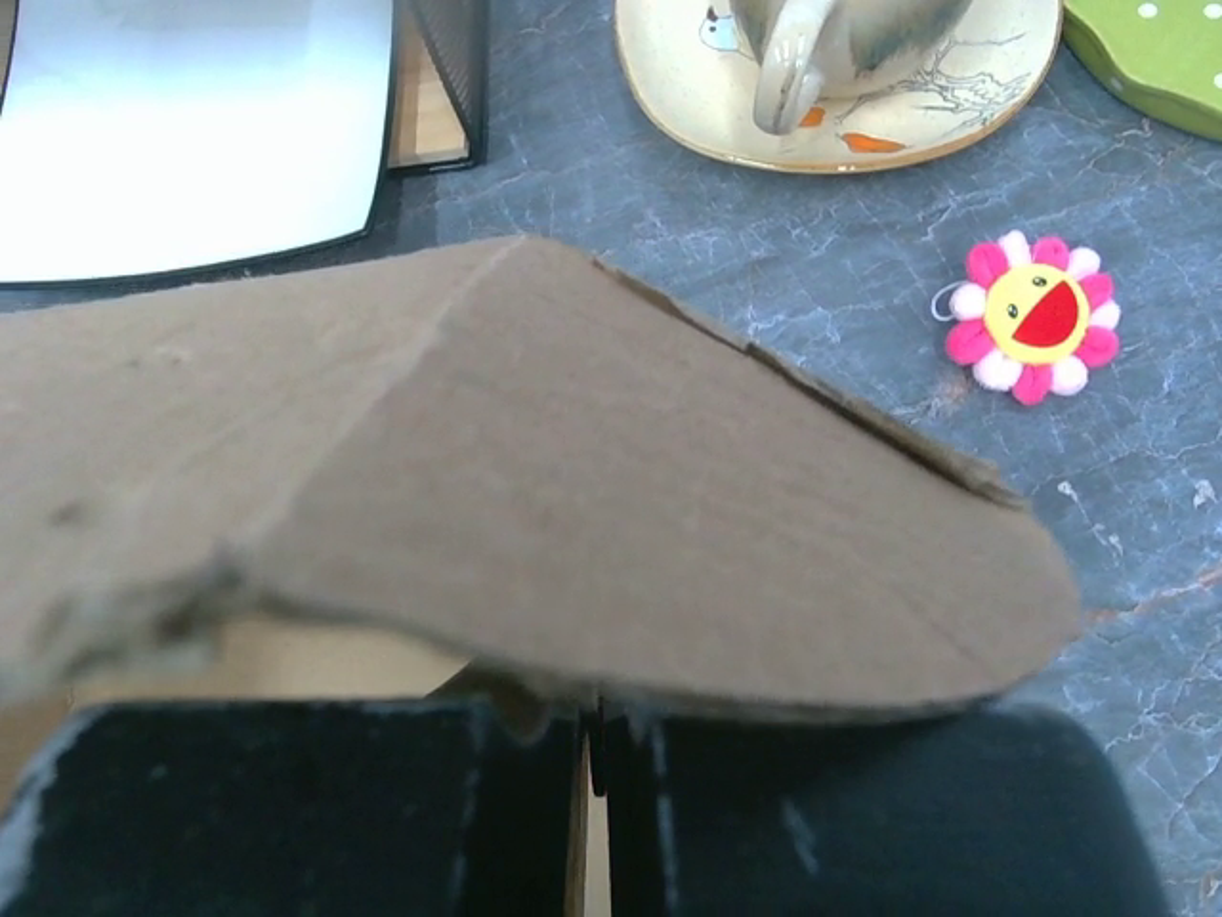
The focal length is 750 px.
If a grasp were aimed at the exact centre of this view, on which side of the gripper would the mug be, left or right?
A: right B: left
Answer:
A
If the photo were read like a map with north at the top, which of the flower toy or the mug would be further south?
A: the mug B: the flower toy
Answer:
B
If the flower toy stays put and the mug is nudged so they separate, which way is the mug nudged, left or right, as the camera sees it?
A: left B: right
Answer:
A
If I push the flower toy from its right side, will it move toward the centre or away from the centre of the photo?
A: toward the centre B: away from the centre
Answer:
A
